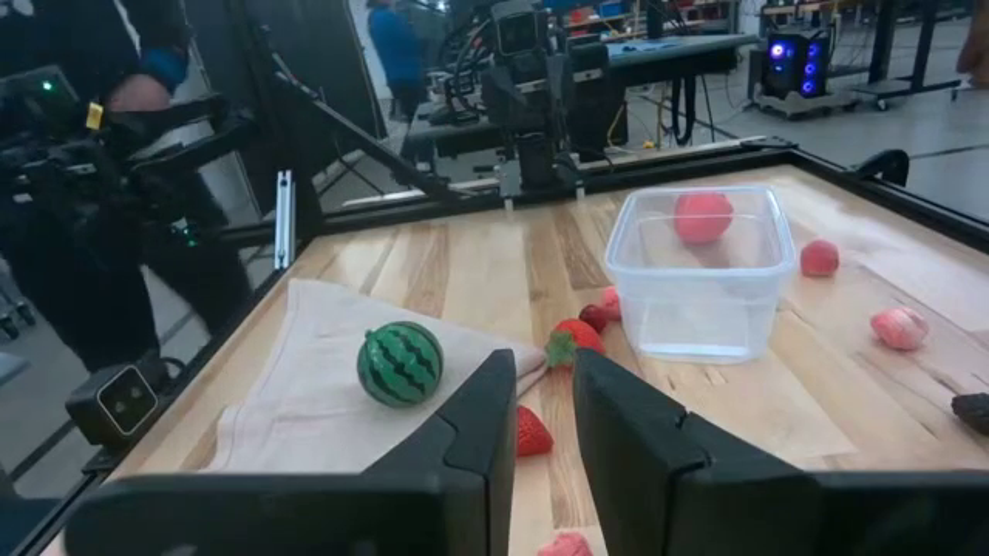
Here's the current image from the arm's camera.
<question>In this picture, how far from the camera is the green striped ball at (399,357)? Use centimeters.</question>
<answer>35.0</answer>
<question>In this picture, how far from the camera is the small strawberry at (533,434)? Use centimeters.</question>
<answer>31.2</answer>
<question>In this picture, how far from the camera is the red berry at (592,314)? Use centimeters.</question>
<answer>42.6</answer>
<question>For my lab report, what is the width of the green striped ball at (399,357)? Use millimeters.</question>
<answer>60</answer>
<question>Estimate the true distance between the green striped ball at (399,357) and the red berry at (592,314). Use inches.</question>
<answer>6.6</answer>
